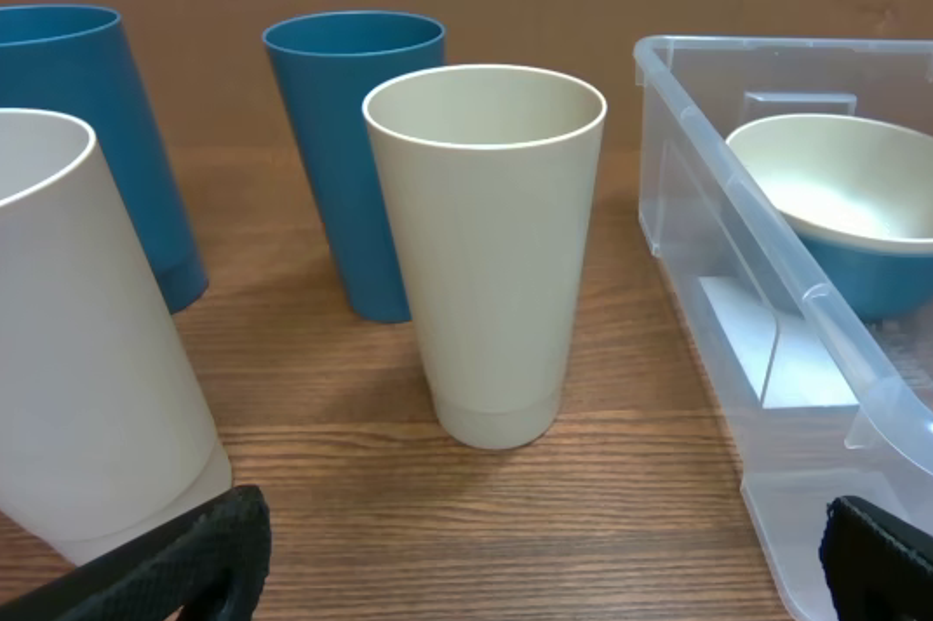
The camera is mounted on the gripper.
Operator: In its own camera frame, must the tool tip rise or drop to point straight at the dark blue cup at (63,61)?
Robot: Up.
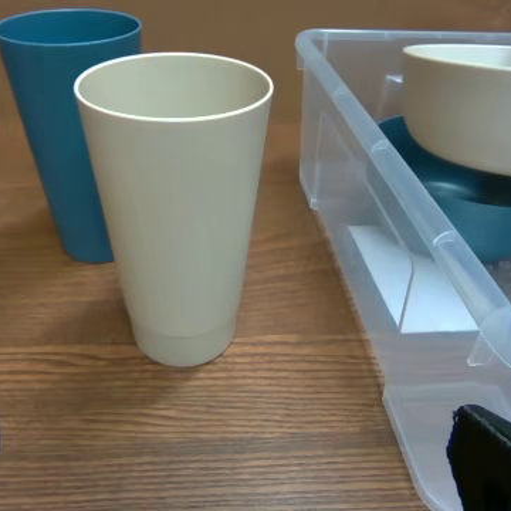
Operator: In its own camera frame, must the tool tip rise or drop to point straight at the dark blue cup at (70,50)?
Robot: Up.
